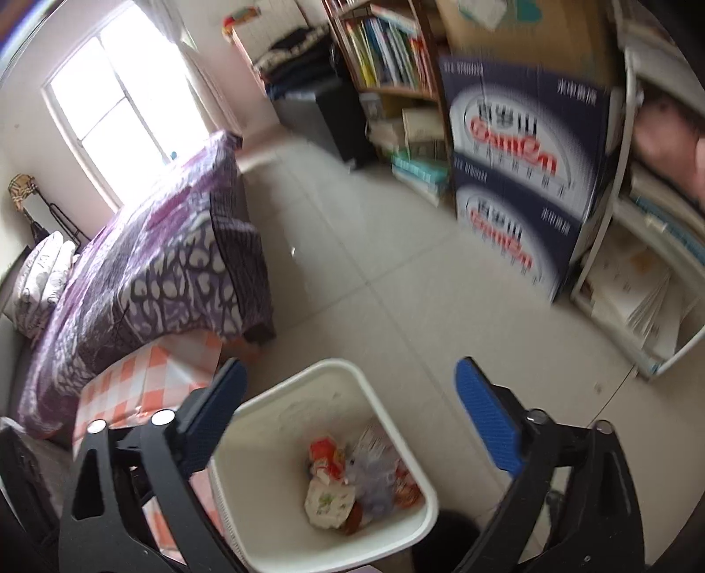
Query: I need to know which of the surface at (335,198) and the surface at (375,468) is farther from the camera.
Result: The surface at (335,198).
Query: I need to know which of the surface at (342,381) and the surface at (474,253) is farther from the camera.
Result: The surface at (474,253).
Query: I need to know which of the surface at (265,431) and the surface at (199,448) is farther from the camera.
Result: The surface at (265,431).
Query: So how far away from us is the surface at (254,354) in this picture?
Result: 641 millimeters.
